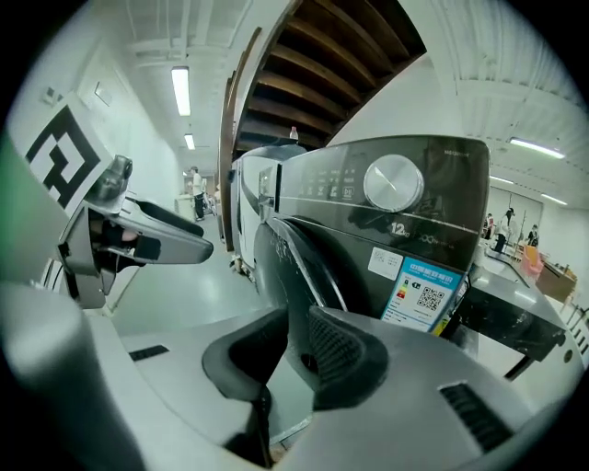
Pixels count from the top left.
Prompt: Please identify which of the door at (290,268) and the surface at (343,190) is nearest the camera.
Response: The surface at (343,190)

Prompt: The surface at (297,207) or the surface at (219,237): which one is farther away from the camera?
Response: The surface at (219,237)

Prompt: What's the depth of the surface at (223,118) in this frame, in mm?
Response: 1342 mm

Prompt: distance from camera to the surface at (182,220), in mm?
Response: 161 mm

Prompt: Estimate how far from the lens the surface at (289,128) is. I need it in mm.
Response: 1582 mm

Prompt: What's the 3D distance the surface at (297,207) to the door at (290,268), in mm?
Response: 140 mm

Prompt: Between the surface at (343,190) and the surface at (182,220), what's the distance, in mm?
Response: 241 mm

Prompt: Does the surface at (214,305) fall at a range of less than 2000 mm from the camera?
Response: Yes

